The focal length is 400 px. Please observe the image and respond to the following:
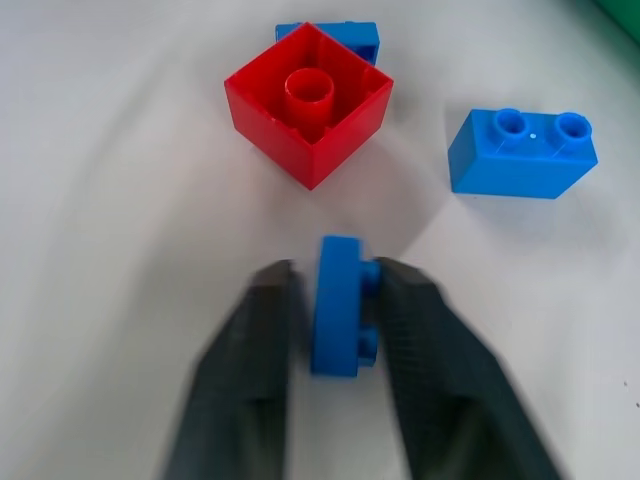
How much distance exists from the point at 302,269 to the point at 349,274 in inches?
0.75

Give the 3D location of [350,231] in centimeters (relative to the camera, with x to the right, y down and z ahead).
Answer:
(1.1, -0.2, 11.2)

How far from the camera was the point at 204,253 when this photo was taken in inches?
4.27

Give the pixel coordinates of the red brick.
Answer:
(308, 99)

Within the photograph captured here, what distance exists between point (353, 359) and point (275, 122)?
61 millimetres

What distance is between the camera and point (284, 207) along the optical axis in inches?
4.52

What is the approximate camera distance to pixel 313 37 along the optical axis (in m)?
0.11

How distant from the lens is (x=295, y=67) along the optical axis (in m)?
0.12

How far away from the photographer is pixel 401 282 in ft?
0.25

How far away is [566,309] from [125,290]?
117 millimetres

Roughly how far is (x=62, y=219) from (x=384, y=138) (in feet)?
0.32

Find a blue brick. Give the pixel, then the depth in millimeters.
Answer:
[337, 306], 87 millimeters

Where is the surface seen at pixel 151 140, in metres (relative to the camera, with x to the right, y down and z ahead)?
(-0.050, -0.031, 0.123)

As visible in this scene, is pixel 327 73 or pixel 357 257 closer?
pixel 357 257

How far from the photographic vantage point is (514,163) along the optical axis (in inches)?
4.08

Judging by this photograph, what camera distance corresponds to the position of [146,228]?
0.365ft

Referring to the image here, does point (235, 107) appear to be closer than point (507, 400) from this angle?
No

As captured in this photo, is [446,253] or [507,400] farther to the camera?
[446,253]

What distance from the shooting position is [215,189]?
0.12 meters
